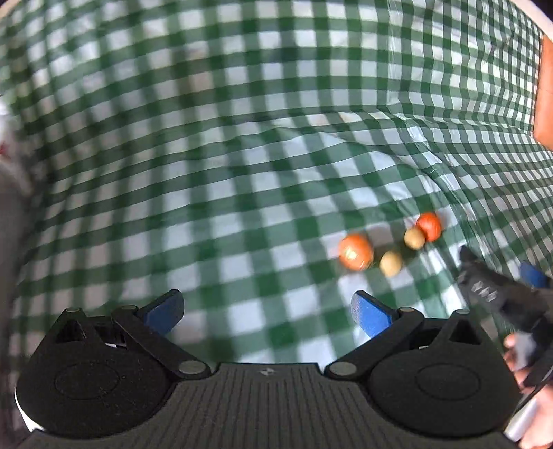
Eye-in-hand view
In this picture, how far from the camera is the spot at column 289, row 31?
13.0 inches.
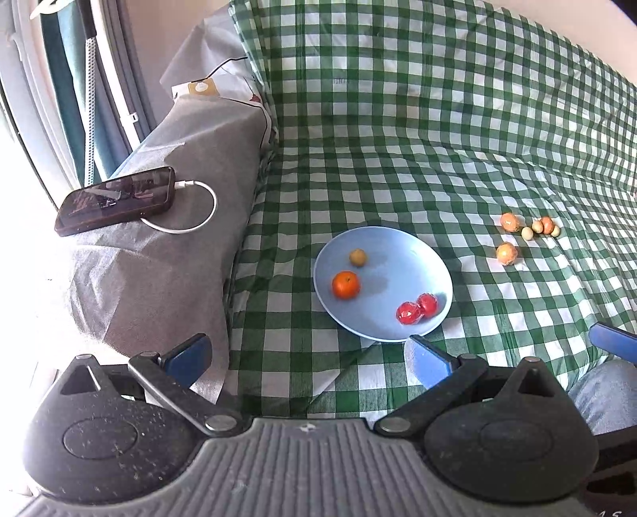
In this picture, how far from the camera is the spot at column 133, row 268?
9.8 inches.
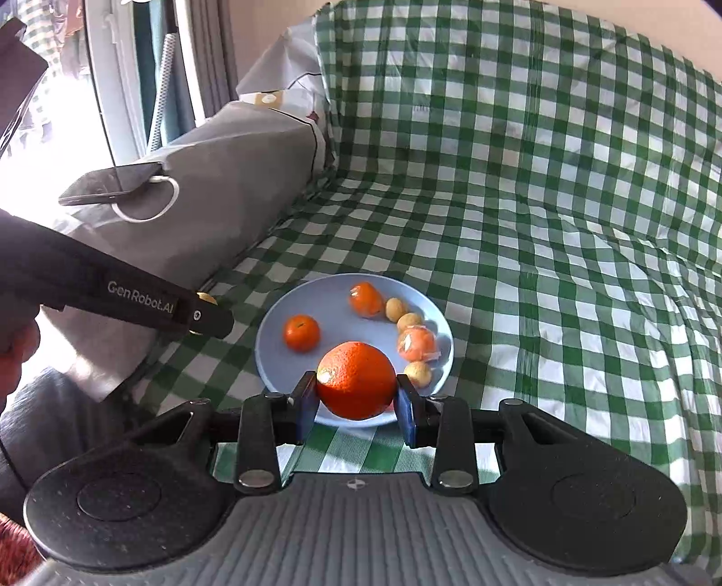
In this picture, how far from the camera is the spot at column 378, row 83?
22.3 inches.
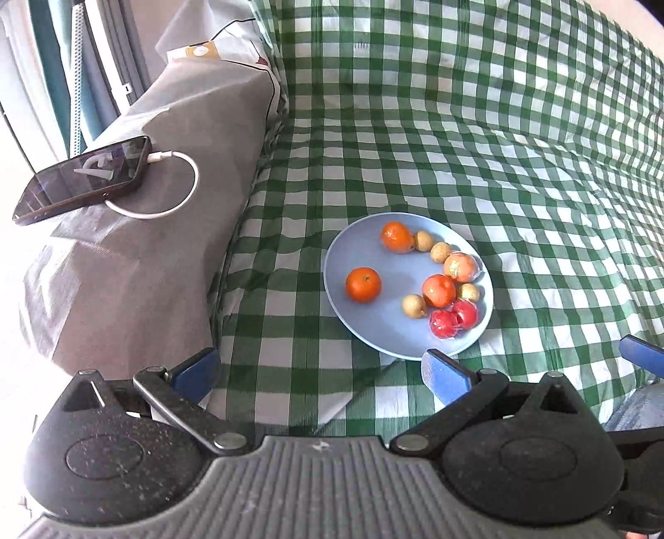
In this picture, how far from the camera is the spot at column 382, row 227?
15.0 inches.
